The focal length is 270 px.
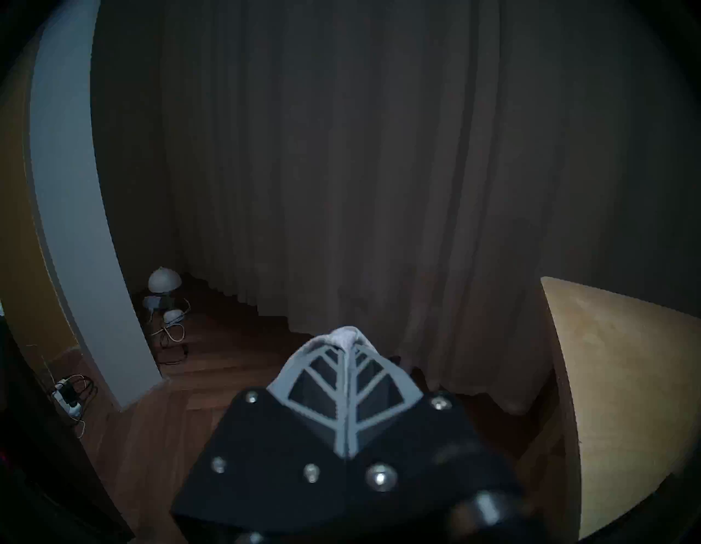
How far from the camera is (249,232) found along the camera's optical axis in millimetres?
1386

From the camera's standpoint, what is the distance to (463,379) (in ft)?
3.402

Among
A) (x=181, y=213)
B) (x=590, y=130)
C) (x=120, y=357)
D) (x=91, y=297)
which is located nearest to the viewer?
(x=590, y=130)

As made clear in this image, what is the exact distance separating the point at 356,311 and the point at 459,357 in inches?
18.89

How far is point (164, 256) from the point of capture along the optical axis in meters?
1.756

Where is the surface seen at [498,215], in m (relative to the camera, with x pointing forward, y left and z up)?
(0.787, -0.469, 0.171)

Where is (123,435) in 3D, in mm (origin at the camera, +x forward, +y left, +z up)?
(782, 812, -599)

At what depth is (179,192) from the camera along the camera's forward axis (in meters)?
1.611

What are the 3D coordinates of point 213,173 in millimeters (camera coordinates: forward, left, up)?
(1362, 715, 523)

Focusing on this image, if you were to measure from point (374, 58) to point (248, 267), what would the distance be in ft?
3.780

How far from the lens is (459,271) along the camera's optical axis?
888 millimetres

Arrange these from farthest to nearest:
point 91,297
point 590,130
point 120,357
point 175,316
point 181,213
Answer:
point 181,213, point 175,316, point 120,357, point 91,297, point 590,130

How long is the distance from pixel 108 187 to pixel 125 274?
1.829 feet

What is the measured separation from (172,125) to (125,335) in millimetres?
1266

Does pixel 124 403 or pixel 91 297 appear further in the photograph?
pixel 124 403

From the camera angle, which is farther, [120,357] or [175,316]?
[175,316]

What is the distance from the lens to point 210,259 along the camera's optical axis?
166.0 centimetres

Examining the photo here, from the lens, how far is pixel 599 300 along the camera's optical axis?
28.0cm

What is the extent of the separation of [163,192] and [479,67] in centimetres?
185.9

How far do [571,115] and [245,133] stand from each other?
125.7 cm

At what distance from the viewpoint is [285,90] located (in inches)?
38.20

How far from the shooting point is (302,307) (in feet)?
4.372

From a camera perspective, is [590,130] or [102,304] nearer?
[590,130]
